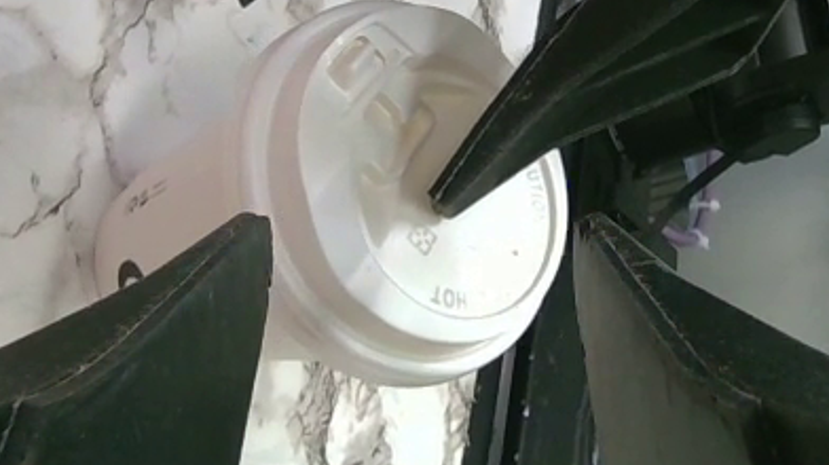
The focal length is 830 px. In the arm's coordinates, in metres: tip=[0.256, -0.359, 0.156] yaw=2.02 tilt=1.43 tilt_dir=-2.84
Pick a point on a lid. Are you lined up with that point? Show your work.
Lid: at (402, 83)
Going straight down, the gripper lands at: (342, 261)
Offset right in the picture ≈ 0.011 m
Offset up in the picture ≈ 0.044 m
Picture right, in the arm's axes = (cos(yaw), sin(yaw)) = (cos(2.02), sin(2.02)) = (-0.434, 0.901)
Picture up, in the arm's axes = (-sin(yaw), cos(yaw)) = (-0.901, -0.434)
Move = offset right × picture right + offset up × picture up = 0.011 × (-0.434, 0.901) + 0.044 × (-0.901, -0.434) = (-0.044, -0.009) m
Target = tip + move = (0.256, -0.359) + (-0.044, -0.009) = (0.212, -0.368) m
Length of the move = √((-0.044)² + (-0.009)²) = 0.045 m
Lined up (within 0.02 m)? 0.045 ≥ 0.02, so no
